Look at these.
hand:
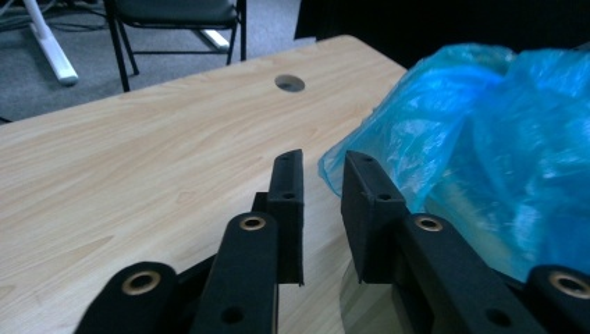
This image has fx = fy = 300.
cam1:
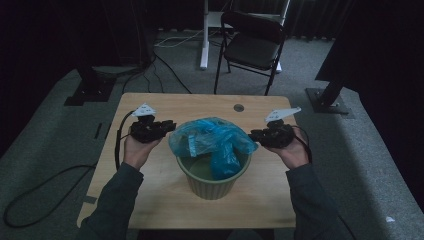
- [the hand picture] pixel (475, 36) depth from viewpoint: 1.026m
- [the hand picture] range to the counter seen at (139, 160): 0.335m
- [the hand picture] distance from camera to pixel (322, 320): 0.258m
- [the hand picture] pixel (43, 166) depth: 0.308m
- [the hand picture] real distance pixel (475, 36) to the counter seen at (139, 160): 1.137m
